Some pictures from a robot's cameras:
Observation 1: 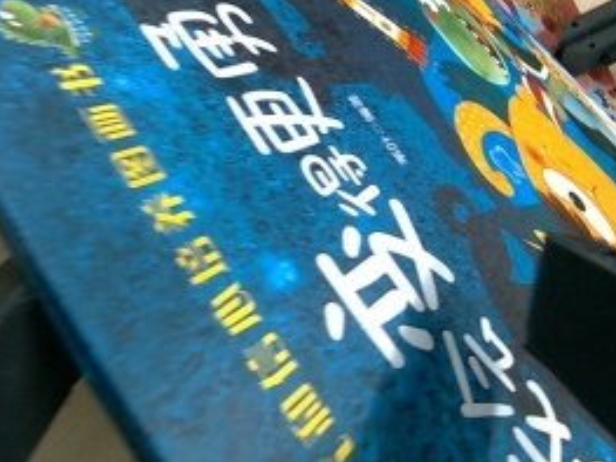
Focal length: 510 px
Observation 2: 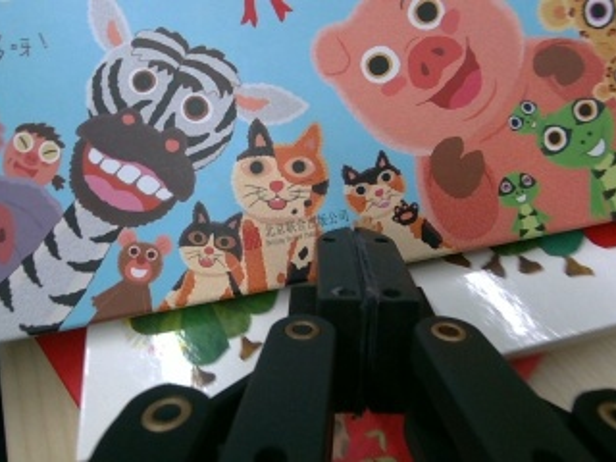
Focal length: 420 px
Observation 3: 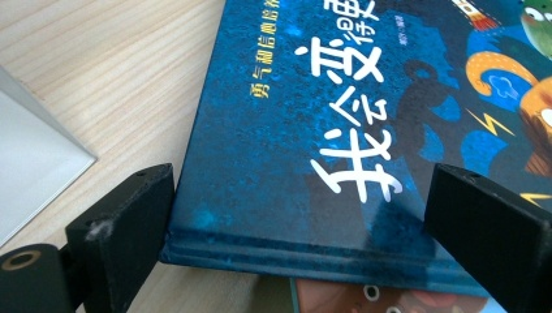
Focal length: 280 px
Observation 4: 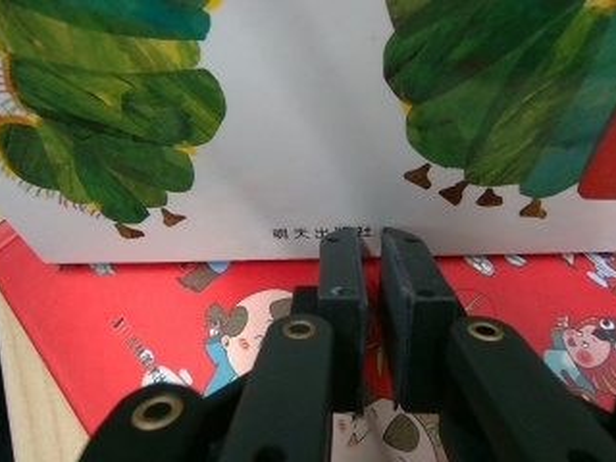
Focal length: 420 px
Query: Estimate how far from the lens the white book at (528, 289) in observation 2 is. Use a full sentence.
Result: Measured from the camera, the white book at (528, 289) in observation 2 is 4.1 inches away.
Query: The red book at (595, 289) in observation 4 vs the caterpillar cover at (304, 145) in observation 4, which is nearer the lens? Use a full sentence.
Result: In the comparison between the red book at (595, 289) in observation 4 and the caterpillar cover at (304, 145) in observation 4, the closer to the camera is the caterpillar cover.
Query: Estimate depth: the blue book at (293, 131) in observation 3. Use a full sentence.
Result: The range from the camera to the blue book at (293, 131) in observation 3 is 4.1 inches.
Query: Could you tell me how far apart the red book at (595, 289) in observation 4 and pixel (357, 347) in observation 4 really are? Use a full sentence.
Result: As the crow flies, the red book at (595, 289) in observation 4 to pixel (357, 347) in observation 4 is 3.0 inches.
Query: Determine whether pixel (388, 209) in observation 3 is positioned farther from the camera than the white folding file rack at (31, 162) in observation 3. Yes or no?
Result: No
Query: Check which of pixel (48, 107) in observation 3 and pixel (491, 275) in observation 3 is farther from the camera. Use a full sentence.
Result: Between pixel (48, 107) in observation 3 and pixel (491, 275) in observation 3, the more distant from the lens is pixel (48, 107) in observation 3.
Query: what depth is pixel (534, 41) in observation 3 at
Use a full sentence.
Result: Pixel (534, 41) in observation 3 sits 6.9 inches from the camera.
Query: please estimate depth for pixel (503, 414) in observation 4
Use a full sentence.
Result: In camera coordinates, pixel (503, 414) in observation 4 has a depth of 1.9 inches.
